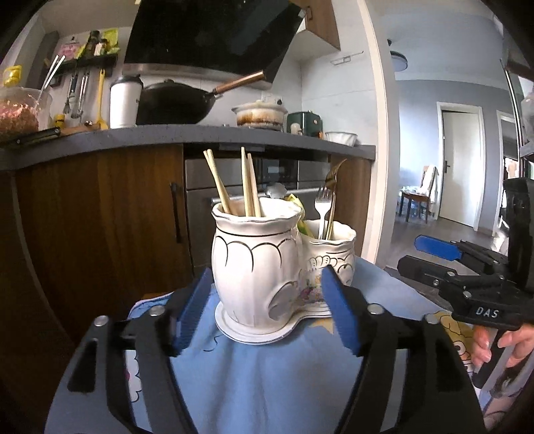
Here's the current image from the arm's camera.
> A caption banner slides in from one edge of the photo. From which edge, bottom or top, must it come to cover the white ceramic cup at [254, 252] before the black wok?
Bottom
> If the white ceramic cup tows the black wok behind it, which way is the pair heading in the image, left or right?
Right
> To grab the black wok, should the gripper move toward the left or right side of the image?
Left
> Using a camera frame where z increases straight out from the lens, is the z value of the black wok larger than that of the white ceramic cup?
Yes
